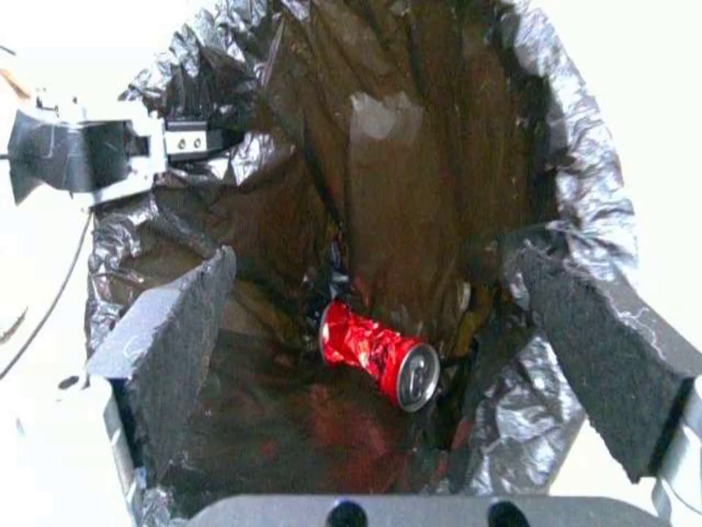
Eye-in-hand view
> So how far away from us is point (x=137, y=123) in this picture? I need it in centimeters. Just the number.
21
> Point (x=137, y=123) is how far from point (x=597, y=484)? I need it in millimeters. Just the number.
527
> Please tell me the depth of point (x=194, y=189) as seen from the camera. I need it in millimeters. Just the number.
247
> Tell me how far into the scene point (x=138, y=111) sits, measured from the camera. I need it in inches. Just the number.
8
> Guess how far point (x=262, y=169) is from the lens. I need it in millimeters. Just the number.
271
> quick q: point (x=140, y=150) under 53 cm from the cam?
yep
